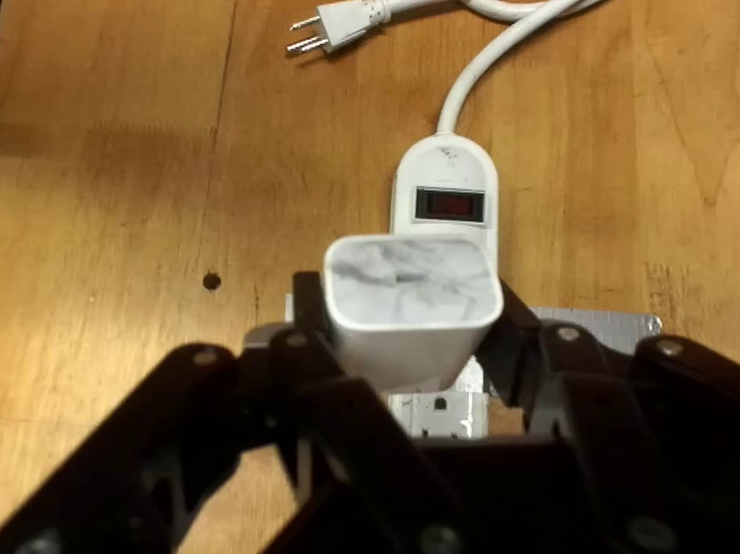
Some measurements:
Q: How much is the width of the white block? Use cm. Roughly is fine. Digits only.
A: 4
